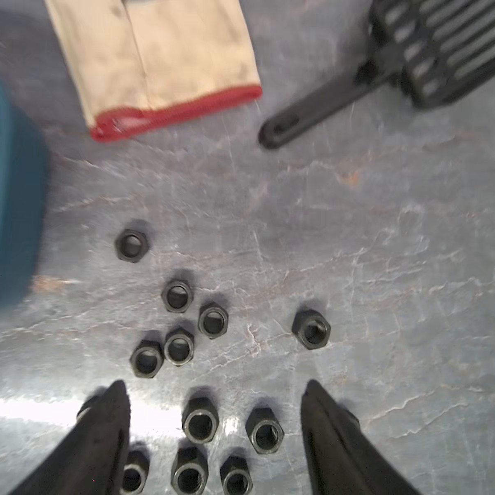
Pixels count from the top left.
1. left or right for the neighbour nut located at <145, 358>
Looks like left.
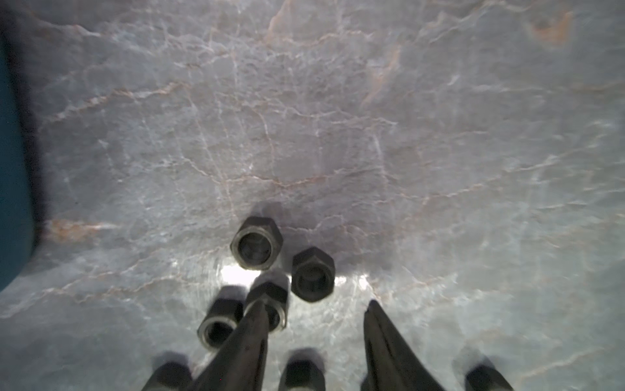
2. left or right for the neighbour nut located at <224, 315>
Looks like left.
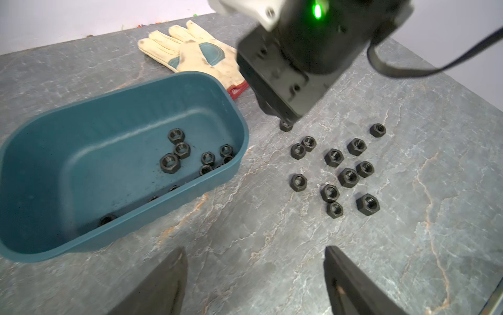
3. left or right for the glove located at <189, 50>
Looks like left.
